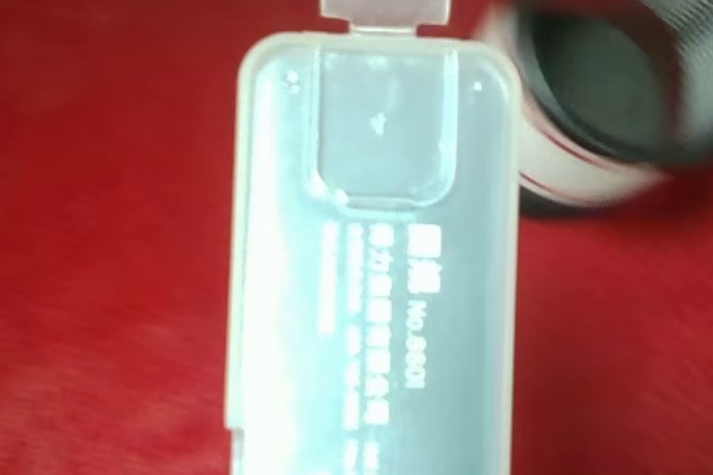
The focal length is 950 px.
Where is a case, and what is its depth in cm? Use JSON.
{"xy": [370, 373], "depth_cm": 11.7}
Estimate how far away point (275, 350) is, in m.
0.116
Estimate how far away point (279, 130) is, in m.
0.117
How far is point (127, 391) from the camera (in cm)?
30.0
